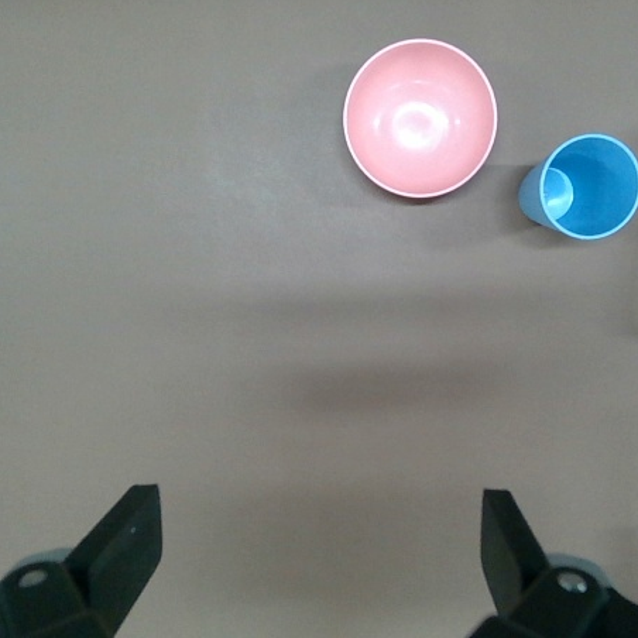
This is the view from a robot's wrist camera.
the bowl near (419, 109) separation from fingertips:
429 millimetres
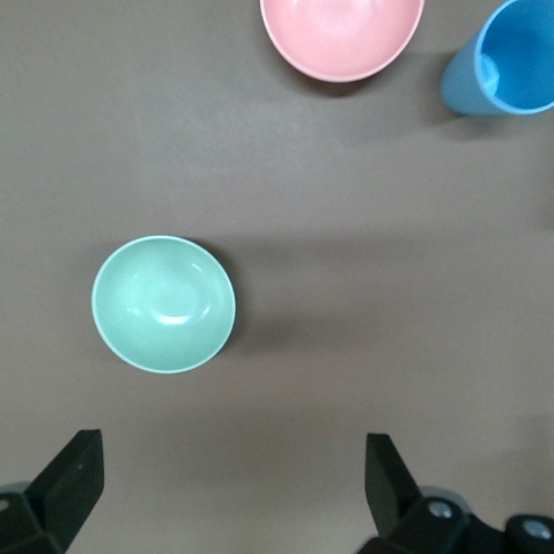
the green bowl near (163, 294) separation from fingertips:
322 millimetres
